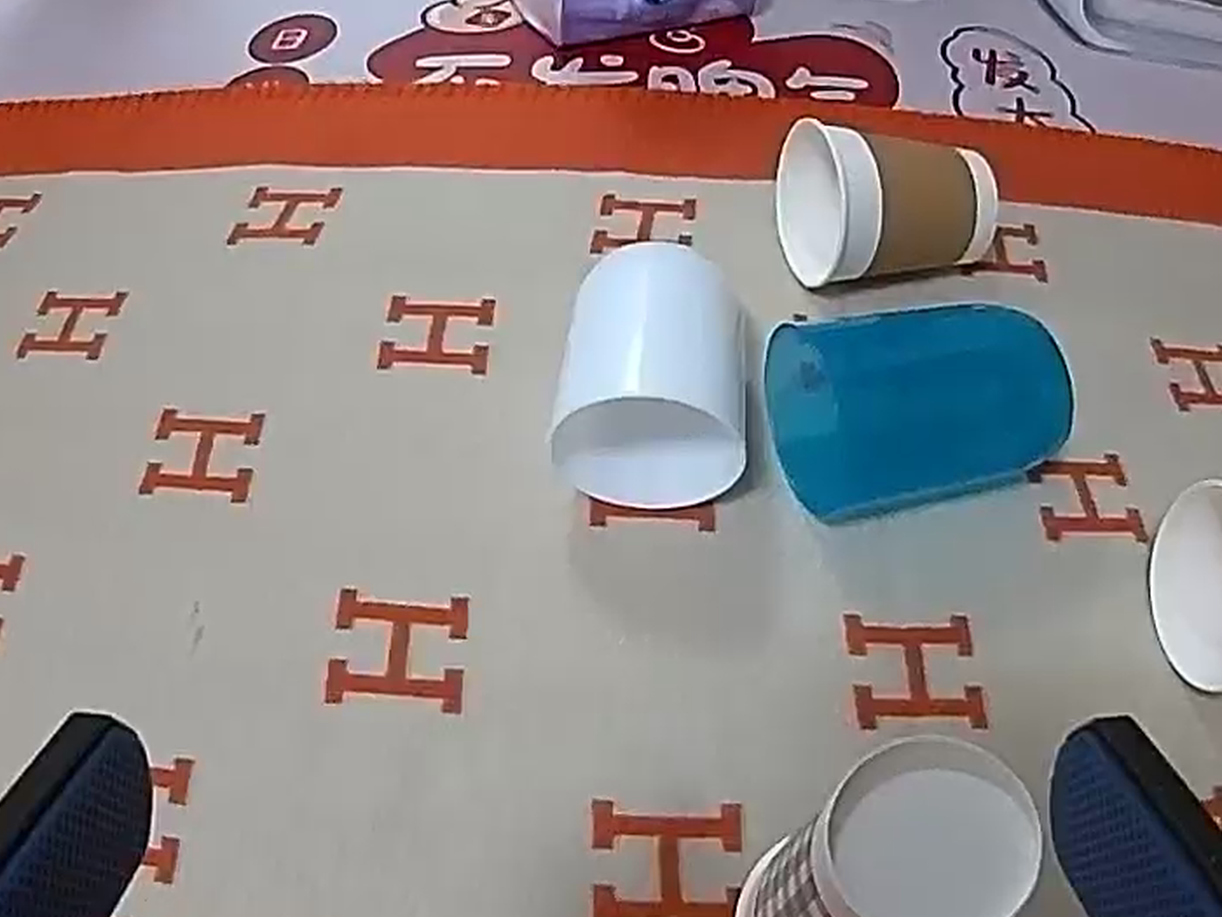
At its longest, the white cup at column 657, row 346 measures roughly four inches.
